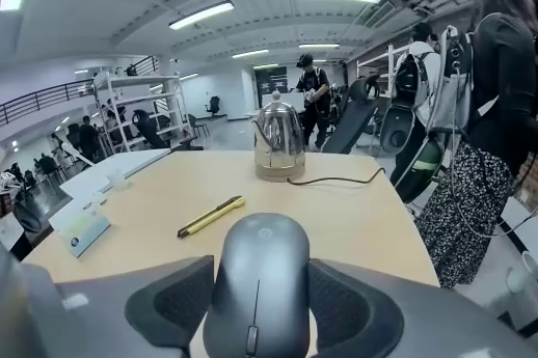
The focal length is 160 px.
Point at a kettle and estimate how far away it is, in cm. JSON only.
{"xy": [278, 133], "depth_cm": 39.8}
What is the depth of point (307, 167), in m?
0.50
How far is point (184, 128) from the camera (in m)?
4.01
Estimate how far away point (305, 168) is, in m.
0.50
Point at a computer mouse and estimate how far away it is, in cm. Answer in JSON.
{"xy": [256, 325], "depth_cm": 6.8}
